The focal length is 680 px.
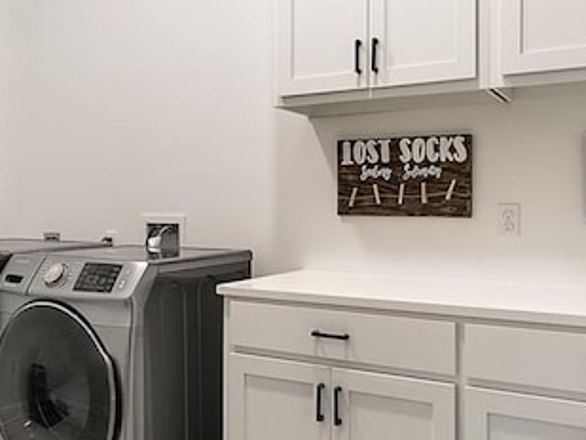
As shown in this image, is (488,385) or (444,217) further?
(444,217)

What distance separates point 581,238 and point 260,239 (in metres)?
1.19

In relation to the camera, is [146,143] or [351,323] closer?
[351,323]

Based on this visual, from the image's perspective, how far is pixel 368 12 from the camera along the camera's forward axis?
2.17 metres

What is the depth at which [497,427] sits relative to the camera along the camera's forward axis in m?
1.78

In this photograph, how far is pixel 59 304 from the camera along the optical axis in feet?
7.17

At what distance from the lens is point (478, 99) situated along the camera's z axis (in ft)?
7.52

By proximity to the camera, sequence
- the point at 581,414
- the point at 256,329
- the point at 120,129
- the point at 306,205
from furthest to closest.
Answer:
the point at 120,129, the point at 306,205, the point at 256,329, the point at 581,414

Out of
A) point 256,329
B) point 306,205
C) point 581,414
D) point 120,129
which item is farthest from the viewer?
point 120,129

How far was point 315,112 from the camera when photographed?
2.57m

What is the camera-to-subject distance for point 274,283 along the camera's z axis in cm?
224

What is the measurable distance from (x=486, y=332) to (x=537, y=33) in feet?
2.76

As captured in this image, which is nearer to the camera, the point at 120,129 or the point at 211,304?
the point at 211,304

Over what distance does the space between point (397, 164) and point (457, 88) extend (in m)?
0.47

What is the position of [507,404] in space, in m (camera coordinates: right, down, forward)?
(0.54, 0.47, 1.76)

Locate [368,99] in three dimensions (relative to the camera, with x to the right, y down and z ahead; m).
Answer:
(0.25, -0.40, 2.26)

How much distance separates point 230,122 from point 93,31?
932mm

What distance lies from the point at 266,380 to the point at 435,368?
54 cm

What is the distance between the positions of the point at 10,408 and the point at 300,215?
126cm

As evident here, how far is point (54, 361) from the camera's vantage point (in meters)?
2.20

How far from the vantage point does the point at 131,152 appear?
10.2 feet

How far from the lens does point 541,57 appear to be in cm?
192

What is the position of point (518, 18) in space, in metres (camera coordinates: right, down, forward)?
(0.63, -0.57, 1.95)
